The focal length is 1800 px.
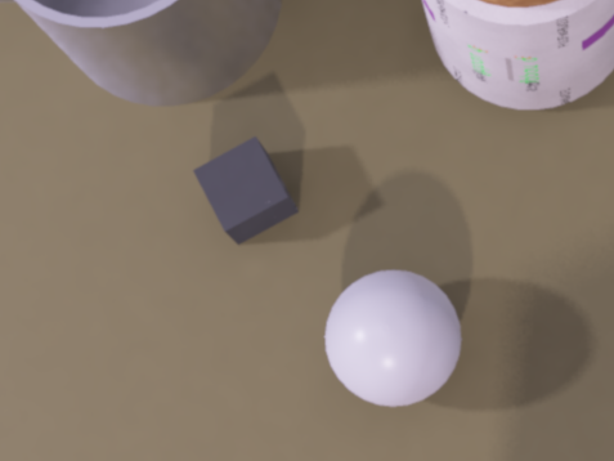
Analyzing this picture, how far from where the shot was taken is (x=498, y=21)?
0.504 metres

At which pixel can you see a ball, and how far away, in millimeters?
(393,338), 547 millimeters

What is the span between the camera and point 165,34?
547 mm

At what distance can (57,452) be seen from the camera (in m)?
0.599

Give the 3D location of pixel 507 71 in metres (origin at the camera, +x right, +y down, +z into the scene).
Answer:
(0.062, -0.049, 0.550)

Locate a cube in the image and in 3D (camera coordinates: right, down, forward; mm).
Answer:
(246,191), at (-20, -13, 583)

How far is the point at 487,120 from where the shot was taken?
0.599 metres

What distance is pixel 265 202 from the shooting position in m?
0.581

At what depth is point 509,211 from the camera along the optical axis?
592 millimetres

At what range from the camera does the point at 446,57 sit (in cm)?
58.2

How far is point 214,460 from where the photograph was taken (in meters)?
0.591
